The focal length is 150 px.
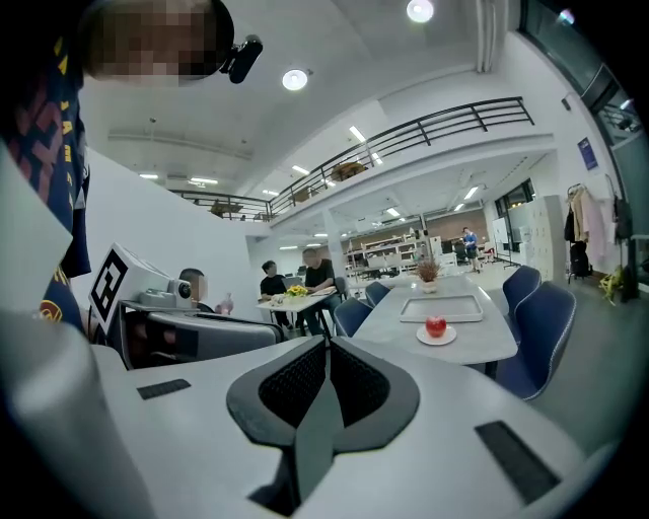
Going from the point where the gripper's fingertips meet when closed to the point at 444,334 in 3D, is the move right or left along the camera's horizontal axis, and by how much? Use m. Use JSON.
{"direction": "right", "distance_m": 0.459}

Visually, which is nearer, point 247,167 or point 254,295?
point 254,295

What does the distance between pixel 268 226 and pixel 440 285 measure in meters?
5.084

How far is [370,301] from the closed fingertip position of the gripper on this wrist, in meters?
1.117

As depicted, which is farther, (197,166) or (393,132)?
(197,166)

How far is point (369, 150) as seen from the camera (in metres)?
3.006

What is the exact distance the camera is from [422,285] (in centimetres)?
99.8

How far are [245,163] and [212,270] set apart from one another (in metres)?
5.160

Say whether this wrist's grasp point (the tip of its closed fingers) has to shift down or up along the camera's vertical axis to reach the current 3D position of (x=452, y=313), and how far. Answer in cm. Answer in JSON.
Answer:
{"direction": "down", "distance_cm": 18.7}

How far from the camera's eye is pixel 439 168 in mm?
2167

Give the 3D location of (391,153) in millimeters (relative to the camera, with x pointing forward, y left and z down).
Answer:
(2755, -1425, -2346)

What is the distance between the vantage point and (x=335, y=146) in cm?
503.8

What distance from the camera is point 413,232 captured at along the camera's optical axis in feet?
9.656

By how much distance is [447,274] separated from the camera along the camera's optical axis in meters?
4.638

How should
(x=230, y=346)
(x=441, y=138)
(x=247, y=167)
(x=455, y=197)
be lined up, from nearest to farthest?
1. (x=230, y=346)
2. (x=441, y=138)
3. (x=455, y=197)
4. (x=247, y=167)

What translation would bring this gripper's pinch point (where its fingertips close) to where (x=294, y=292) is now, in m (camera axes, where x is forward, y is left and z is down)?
(1.333, 0.293, 0.238)

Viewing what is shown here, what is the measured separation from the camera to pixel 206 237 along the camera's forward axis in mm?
2164

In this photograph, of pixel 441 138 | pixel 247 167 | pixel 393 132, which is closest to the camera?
pixel 441 138

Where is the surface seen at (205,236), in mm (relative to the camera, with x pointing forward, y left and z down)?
(2147, 1997, -423)

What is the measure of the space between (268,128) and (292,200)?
2.454 metres

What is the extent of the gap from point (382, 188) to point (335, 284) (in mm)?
2270

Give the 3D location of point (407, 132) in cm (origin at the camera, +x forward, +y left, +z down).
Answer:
(248.0, -174.6, -279.5)

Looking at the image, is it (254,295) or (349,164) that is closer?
(254,295)

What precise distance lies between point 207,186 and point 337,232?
6.654 m

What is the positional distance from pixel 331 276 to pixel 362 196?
2147mm

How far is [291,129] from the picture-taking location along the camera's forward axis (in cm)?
377.0

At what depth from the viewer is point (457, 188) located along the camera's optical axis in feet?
11.322
